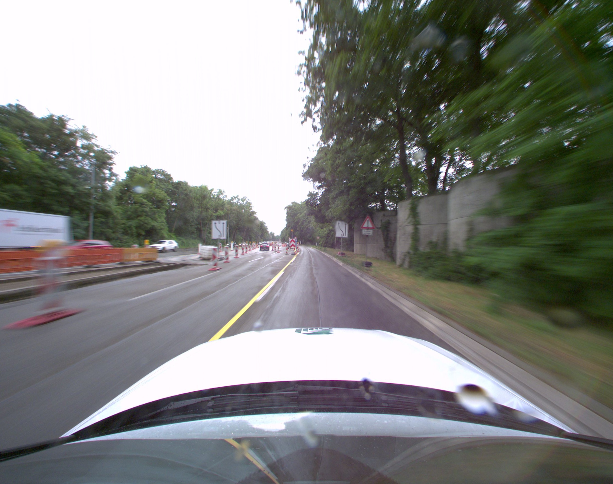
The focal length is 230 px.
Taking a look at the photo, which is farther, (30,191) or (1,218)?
(30,191)

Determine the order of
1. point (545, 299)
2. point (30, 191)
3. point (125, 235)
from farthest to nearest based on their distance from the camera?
point (125, 235) → point (30, 191) → point (545, 299)

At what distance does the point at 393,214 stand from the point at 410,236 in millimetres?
8749

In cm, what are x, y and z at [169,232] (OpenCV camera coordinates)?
(-2956, -164, 4791)

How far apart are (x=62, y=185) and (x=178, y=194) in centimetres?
2265

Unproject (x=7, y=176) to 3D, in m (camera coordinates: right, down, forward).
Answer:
(-28.07, -5.82, 21.24)

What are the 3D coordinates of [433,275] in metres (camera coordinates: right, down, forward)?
(4.39, 1.24, 8.20)

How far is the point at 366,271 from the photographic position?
10.4m

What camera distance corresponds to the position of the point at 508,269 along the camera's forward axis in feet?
14.7

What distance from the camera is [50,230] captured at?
17940 mm

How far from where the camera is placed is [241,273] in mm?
11441

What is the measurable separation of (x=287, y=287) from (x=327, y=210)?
30.0 meters

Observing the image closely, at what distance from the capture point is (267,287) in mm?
7828

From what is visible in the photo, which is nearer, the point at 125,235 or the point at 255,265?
the point at 255,265

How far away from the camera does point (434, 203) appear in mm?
11675

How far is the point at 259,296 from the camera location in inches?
257

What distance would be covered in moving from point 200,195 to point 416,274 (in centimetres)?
5212

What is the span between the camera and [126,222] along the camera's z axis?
2939cm

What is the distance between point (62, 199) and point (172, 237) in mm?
20728

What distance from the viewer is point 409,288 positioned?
653 centimetres

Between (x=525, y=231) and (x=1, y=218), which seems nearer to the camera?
(x=525, y=231)

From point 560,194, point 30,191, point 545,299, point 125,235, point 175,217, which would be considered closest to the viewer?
point 560,194

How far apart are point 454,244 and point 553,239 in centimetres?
553
